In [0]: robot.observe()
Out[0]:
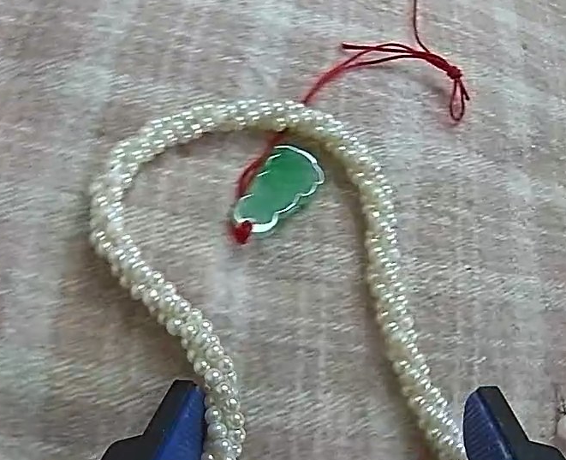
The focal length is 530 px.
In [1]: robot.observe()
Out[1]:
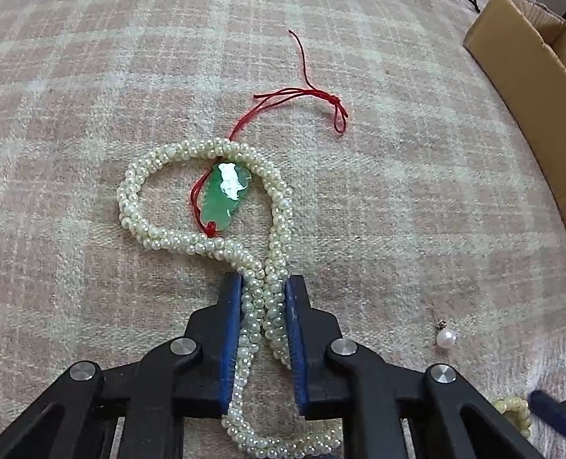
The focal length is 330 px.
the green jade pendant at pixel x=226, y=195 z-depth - 13 cm
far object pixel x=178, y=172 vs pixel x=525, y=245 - Pixel x=525, y=245
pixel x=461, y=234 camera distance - 15 cm
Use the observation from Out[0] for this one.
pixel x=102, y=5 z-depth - 14 cm
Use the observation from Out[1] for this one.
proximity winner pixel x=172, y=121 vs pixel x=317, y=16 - Pixel x=172, y=121
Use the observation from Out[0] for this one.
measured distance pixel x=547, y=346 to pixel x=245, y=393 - 10 cm
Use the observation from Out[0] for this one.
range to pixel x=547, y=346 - 15 cm
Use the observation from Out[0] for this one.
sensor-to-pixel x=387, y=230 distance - 14 cm
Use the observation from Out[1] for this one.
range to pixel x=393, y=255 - 13 cm
